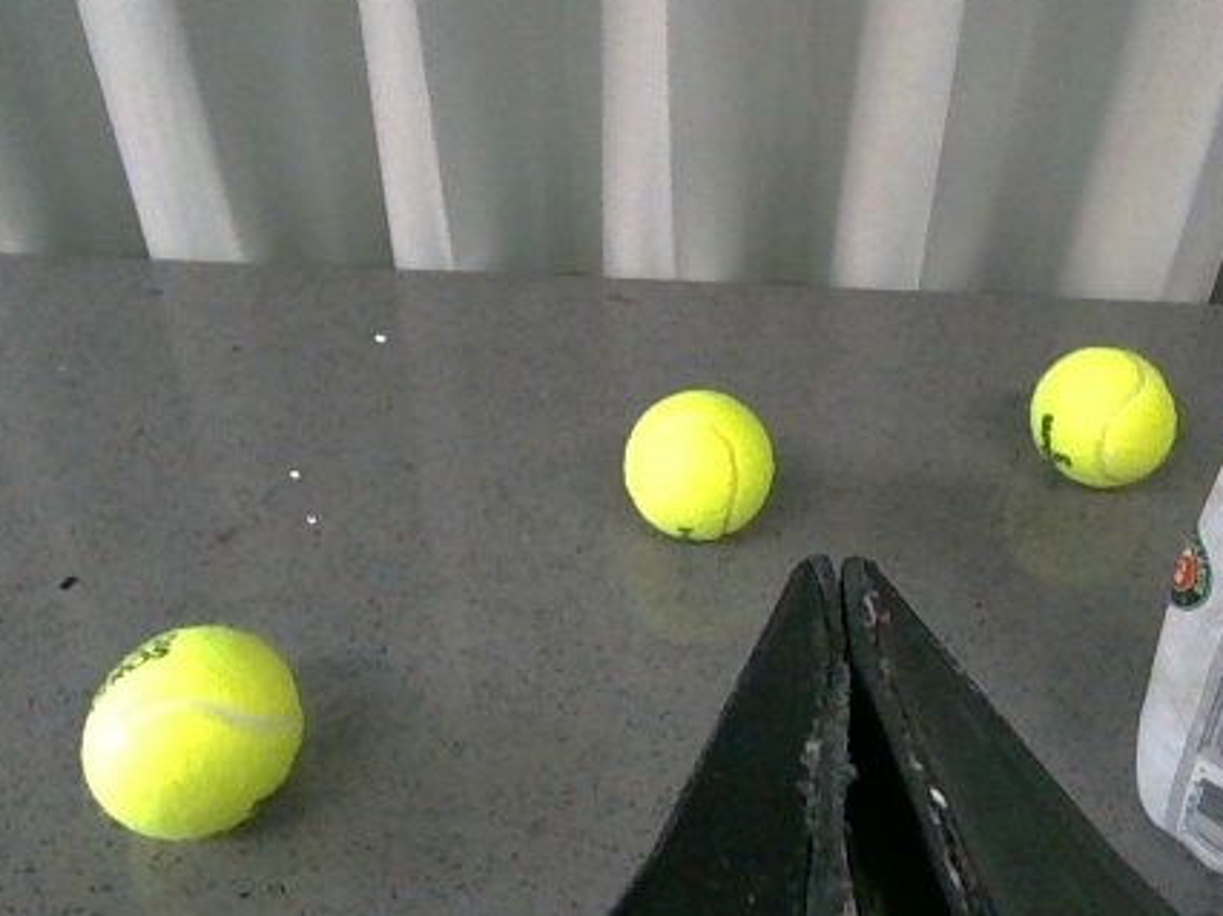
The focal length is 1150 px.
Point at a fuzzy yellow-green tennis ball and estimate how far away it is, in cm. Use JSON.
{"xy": [193, 722], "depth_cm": 35.6}
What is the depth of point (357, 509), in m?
0.53
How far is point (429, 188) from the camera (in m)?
0.69
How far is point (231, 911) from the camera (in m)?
0.36
